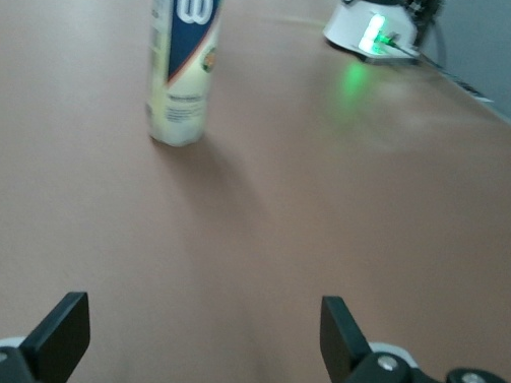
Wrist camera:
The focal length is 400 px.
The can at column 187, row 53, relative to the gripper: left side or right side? Confirmed: left.
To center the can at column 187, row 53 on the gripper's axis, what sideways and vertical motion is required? Move the gripper 0.035 meters left and 0.162 meters up.
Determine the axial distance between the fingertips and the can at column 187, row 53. Looks like 0.272 meters.
